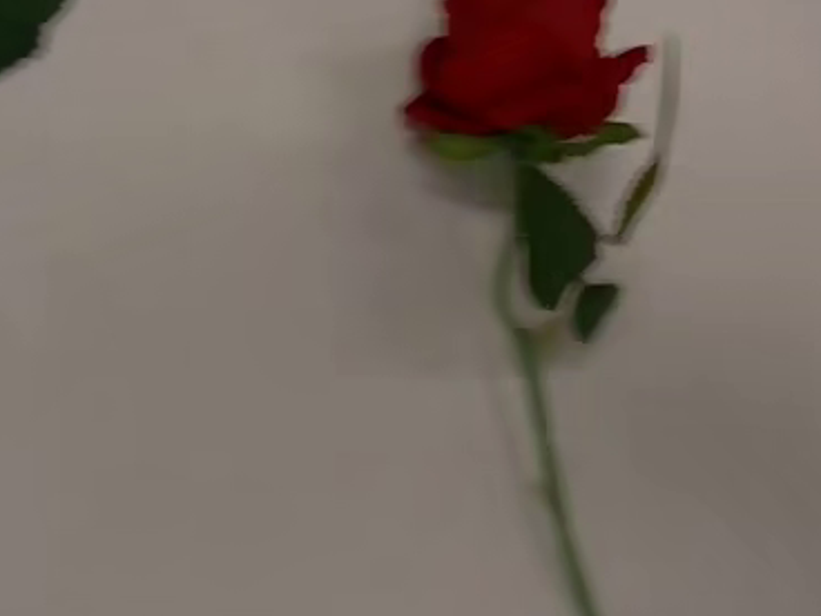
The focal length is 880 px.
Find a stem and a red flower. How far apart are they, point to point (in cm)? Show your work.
Stem: pixel (527, 349), depth ≈ 35.2 cm
Red flower: pixel (507, 43), depth ≈ 31.5 cm
Difference in the image plane ≈ 11.2 cm
Depth difference = 35.2 - 31.5 = 3.7 cm
Straight-line distance = √(difference in the image plane² + depth difference²) = √(11.2² + 3.7²) = 11.8 cm
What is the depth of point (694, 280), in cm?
40.3
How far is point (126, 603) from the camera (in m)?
0.265
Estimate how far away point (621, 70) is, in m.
0.332
